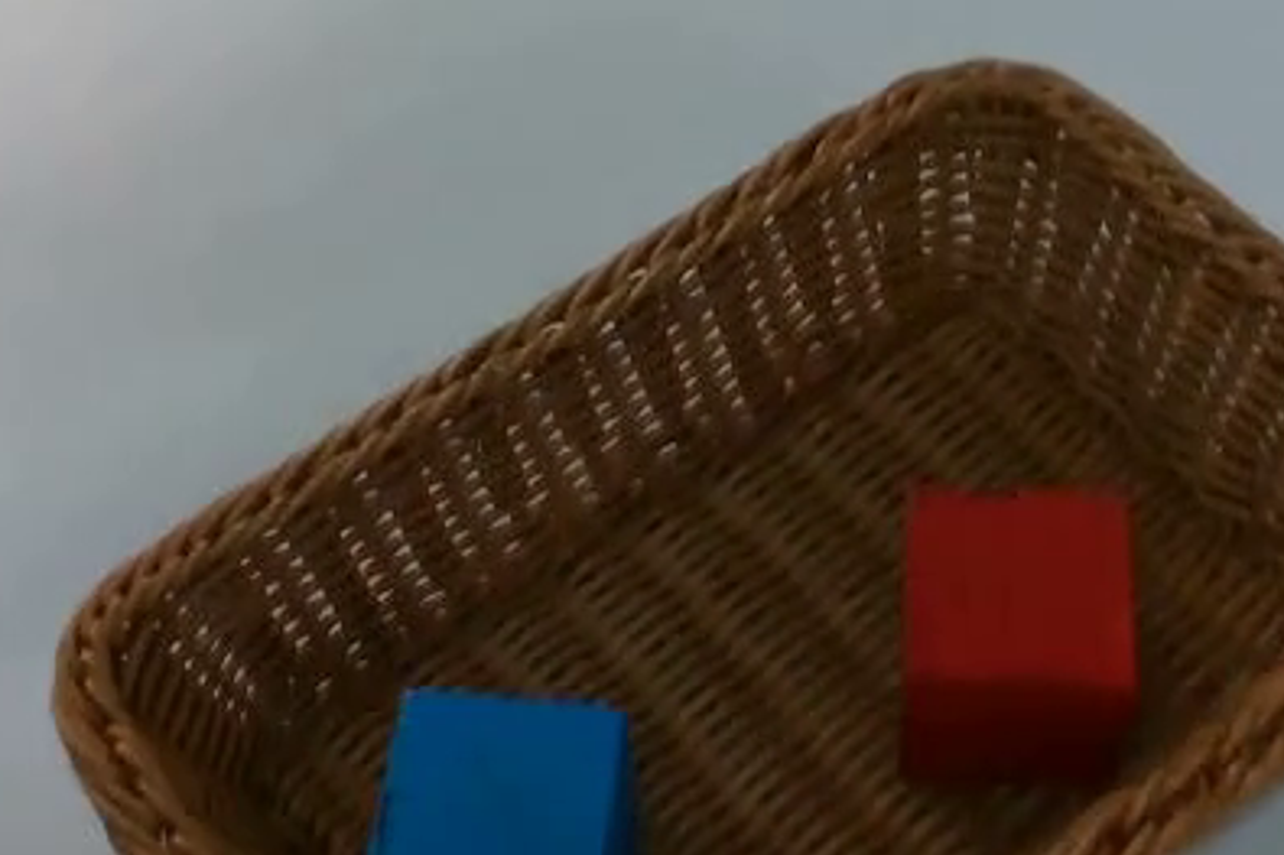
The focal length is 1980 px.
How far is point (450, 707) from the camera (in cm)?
42.4
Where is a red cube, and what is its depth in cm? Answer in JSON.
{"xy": [1015, 629], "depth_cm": 42.7}
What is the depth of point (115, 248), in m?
0.579
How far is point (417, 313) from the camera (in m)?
0.558
